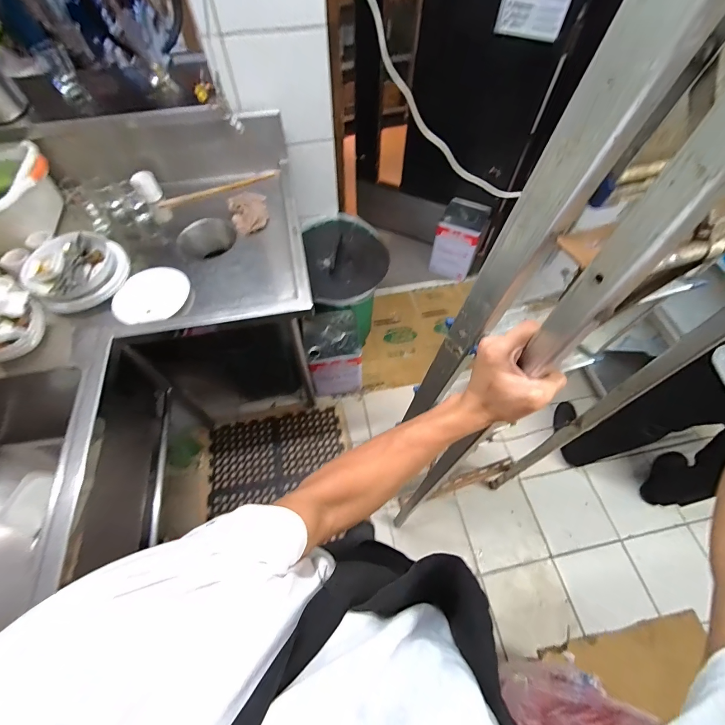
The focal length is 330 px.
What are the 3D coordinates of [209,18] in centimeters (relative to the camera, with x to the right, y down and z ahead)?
(-38.9, -87.2, 83.5)

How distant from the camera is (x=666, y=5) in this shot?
16.9 centimetres

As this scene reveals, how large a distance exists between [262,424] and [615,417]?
1.462m

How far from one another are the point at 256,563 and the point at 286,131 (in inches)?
58.16

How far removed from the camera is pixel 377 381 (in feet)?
5.603

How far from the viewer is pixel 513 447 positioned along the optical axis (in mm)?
1456

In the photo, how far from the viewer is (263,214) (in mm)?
1053

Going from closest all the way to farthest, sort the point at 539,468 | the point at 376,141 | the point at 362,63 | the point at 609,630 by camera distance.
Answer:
the point at 609,630 → the point at 539,468 → the point at 362,63 → the point at 376,141

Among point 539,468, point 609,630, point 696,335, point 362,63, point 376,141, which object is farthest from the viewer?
point 376,141

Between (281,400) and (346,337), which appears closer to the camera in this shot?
(346,337)

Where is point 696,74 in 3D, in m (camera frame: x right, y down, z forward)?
(0.199, -0.171, 0.196)

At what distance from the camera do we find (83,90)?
1.066 m

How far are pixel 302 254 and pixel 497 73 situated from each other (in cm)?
122.2

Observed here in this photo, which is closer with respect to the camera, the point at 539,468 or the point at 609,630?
the point at 609,630

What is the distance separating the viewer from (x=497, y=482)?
133.3 centimetres

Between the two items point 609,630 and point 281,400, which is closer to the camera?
point 609,630

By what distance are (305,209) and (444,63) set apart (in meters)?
0.852

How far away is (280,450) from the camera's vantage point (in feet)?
4.961

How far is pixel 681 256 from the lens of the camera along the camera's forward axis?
241mm

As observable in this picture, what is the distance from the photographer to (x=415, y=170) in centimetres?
192.0

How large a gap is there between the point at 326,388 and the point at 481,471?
2.495 feet

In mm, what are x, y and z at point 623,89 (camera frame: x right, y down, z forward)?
(155, -163, 196)

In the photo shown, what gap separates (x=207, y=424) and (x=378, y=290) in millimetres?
1211
